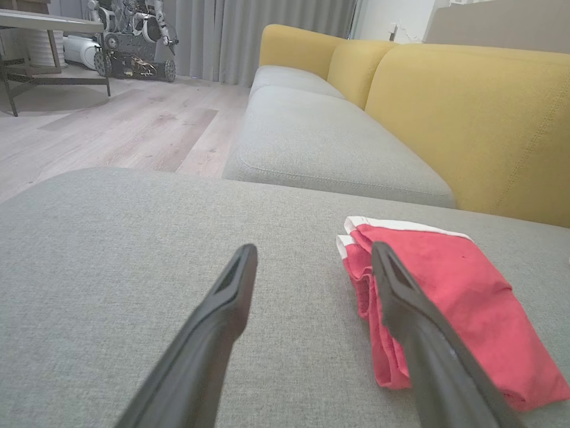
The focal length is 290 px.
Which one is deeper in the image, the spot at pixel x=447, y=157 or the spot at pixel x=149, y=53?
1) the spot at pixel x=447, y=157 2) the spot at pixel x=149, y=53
2

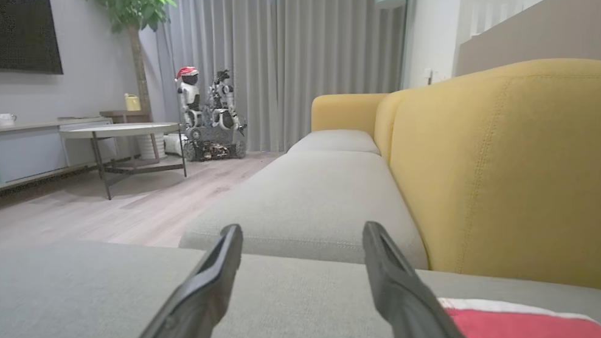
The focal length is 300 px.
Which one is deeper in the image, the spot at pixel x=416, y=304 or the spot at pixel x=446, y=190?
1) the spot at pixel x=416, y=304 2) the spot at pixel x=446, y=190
2

